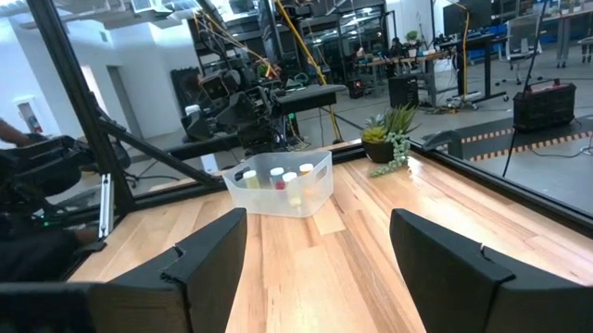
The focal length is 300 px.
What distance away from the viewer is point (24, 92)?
3.555 metres

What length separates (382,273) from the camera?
0.362 m

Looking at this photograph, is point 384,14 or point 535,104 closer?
point 535,104

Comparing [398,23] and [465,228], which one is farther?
[398,23]

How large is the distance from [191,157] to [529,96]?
309.3 centimetres

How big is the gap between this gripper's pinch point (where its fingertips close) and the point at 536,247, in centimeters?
37.4

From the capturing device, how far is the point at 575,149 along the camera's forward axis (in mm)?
2426

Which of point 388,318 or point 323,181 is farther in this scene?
point 323,181

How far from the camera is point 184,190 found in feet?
2.471

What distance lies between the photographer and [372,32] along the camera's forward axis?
4694 mm

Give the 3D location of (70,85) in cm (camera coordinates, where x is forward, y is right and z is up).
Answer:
(62.2, -47.0, 17.3)

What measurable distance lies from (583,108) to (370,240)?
4.084 metres

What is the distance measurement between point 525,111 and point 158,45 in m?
4.851

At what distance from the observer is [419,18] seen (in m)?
4.511

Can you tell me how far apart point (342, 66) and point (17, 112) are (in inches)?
171.39

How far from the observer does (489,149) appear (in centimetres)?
264.0

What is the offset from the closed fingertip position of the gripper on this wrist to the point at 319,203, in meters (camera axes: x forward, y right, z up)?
(0.442, 0.034, -0.046)

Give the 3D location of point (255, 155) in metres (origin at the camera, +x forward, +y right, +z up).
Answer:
(0.674, -0.089, 0.027)

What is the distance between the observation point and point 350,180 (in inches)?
25.41

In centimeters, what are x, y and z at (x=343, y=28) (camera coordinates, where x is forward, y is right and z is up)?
(461.4, 75.2, 216.4)

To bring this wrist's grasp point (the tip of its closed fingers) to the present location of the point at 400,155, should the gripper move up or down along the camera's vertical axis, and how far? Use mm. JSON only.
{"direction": "up", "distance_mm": 45}

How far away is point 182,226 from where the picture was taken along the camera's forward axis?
1.969 feet

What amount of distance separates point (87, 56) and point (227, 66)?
4842mm

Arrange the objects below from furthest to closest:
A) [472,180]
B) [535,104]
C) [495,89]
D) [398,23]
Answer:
1. [398,23]
2. [495,89]
3. [535,104]
4. [472,180]

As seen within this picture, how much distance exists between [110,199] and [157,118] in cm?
467.9

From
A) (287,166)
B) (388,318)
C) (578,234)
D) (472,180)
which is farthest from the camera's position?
(287,166)

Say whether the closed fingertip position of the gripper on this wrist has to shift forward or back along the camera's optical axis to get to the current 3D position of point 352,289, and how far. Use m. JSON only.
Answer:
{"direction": "forward", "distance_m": 0.239}
